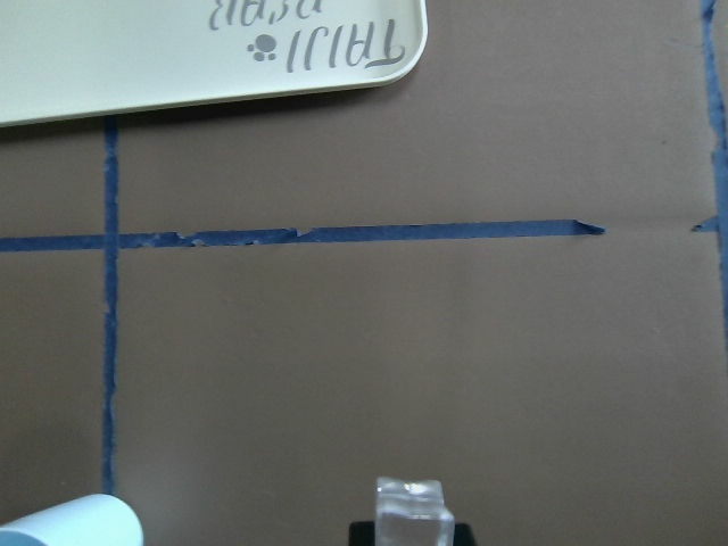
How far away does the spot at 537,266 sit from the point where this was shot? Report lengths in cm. It's about 33.1cm away.
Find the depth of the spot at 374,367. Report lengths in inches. The spot at 374,367 sits about 13.2in away.
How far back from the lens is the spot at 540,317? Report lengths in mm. Around 328mm.
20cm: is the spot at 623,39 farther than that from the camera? Yes
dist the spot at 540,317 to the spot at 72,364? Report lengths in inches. Around 12.2in.
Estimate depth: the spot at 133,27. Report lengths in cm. It's roughly 36.3cm from the lens.
